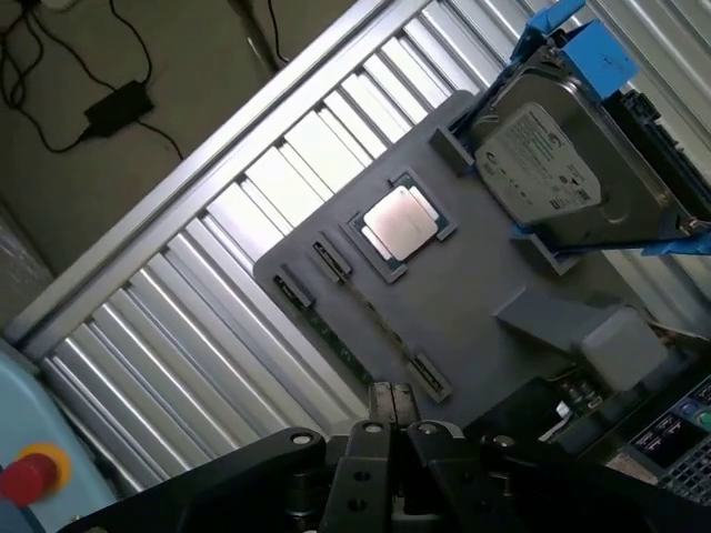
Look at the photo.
With y growing downward, would a filter keeping objects whose y is smaller than the y of the red button seen at column 30, row 476 keep the processor chip seen at column 401, row 222?

Yes

Is the red button seen at column 30, row 476 the wrong answer to 'which is more to the left in this image, the red button seen at column 30, row 476 or the processor chip seen at column 401, row 222?'

No

Tap the red button seen at column 30, row 476 on its side farthest from the processor chip seen at column 401, row 222. Does it scoot right or left as the camera sees it?

Right

